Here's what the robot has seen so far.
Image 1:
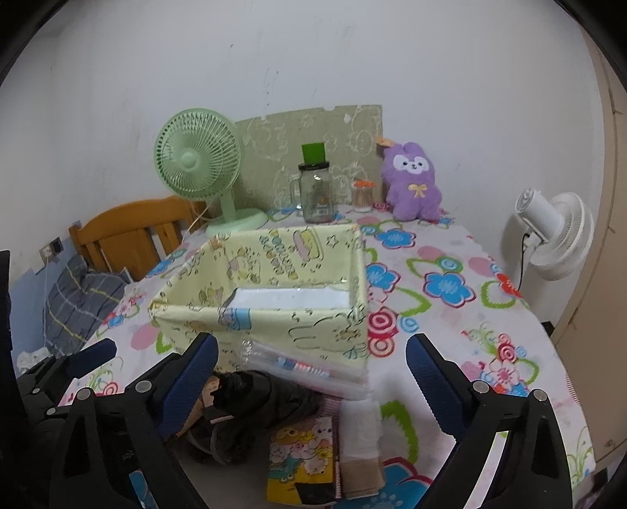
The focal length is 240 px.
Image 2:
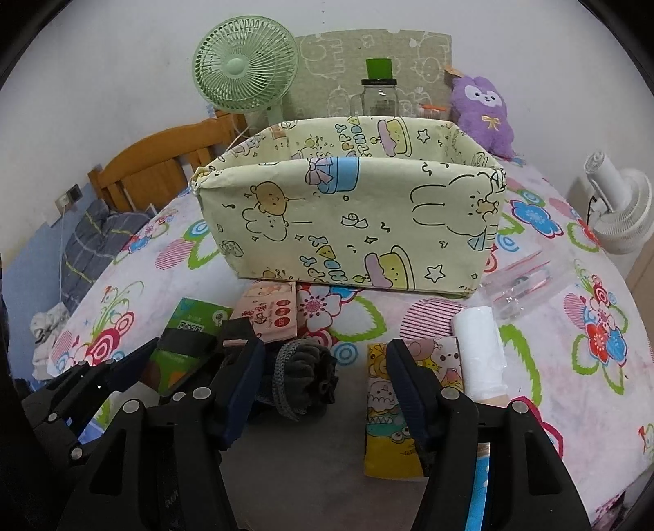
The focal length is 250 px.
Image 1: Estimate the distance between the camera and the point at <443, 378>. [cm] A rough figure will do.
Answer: Roughly 7 cm from the viewpoint.
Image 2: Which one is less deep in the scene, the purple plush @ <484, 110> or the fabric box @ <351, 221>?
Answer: the fabric box
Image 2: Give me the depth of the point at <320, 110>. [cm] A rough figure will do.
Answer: It's about 54 cm away.
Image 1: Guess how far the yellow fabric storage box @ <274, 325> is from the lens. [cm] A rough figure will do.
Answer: 17 cm from the camera.
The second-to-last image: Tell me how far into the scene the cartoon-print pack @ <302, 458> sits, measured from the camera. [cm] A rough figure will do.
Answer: I'd say 13 cm.
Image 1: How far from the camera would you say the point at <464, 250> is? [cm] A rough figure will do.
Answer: I'd say 38 cm.
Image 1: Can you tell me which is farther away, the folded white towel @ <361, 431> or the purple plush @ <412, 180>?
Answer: The purple plush.
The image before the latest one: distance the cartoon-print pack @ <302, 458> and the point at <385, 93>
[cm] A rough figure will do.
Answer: Estimated: 72 cm.
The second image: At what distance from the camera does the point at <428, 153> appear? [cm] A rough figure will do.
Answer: It's about 22 cm away.
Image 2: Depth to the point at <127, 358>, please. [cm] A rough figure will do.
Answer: The camera is 12 cm from the point at <127, 358>.
